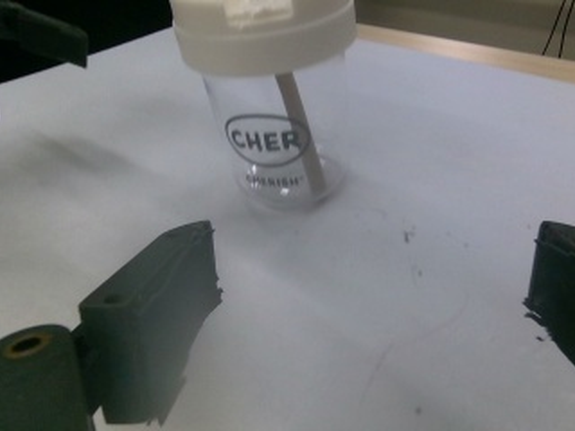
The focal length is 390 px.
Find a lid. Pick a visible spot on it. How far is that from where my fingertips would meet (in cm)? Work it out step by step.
Where the fingertips would meet: at (368, 237), depth ≈ 11.2 cm
Lid: at (247, 38), depth ≈ 15.2 cm
Ahead = object depth - fingertip depth = 15.2 - 11.2 = 4.0 cm
Right of the fingertips ≈ -4.4 cm
Down from the fingertips ≈ -7.5 cm
Straight-line distance = √(ahead² + right² + down²) = √(4.0² + (-4.4)² + (-7.5)²) = 9.6 cm
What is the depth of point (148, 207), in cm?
23.9
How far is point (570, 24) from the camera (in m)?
1.20
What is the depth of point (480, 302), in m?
0.17
